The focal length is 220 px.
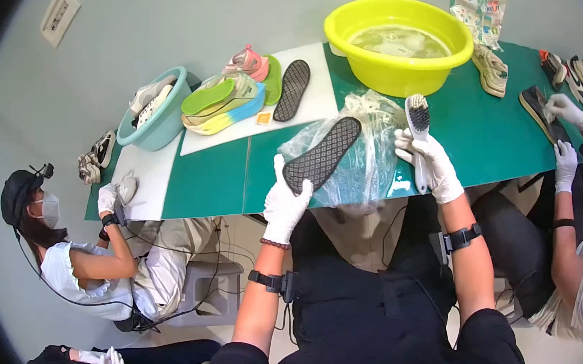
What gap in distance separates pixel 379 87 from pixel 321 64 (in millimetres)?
213

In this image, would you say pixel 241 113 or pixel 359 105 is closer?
pixel 359 105

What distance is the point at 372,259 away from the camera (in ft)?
3.389

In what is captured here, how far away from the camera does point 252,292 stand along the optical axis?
38.2 cm

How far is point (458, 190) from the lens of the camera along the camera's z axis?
329mm

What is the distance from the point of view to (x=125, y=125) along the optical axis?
26.07 inches

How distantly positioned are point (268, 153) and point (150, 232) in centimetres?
73.1

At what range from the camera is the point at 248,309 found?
36.6cm

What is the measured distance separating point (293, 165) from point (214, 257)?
74.5 centimetres

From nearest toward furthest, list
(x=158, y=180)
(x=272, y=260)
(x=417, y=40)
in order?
(x=272, y=260), (x=417, y=40), (x=158, y=180)

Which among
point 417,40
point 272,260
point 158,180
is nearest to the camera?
point 272,260

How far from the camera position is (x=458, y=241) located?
314mm

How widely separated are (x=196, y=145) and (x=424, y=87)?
685mm

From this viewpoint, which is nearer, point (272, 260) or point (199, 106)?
point (272, 260)

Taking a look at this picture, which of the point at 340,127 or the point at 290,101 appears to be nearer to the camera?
the point at 340,127

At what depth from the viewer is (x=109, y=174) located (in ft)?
2.868

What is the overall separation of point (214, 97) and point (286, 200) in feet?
1.148

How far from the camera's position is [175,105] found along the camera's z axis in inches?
24.74

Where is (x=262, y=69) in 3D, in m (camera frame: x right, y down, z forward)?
(-0.095, -0.355, 0.628)

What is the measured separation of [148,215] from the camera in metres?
0.614

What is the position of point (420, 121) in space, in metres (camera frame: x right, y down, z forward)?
(0.241, -0.115, 0.352)

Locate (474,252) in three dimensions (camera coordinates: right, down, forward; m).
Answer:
(0.319, 0.126, 0.273)

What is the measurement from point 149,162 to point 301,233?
665 mm
